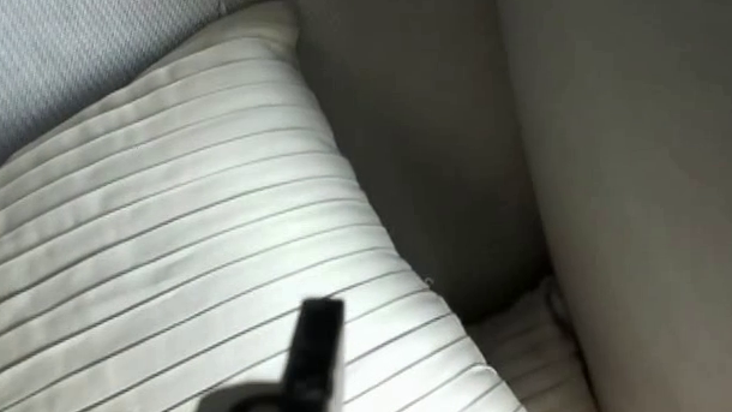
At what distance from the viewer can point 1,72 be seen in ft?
1.273

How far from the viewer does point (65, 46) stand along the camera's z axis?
39.0 cm

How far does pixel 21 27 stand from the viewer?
14.98 inches

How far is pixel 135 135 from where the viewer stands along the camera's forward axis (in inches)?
15.48

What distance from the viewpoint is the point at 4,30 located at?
38.0 cm

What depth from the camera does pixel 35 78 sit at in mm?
394

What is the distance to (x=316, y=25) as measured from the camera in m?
0.422

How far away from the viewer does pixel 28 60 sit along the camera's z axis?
0.389m
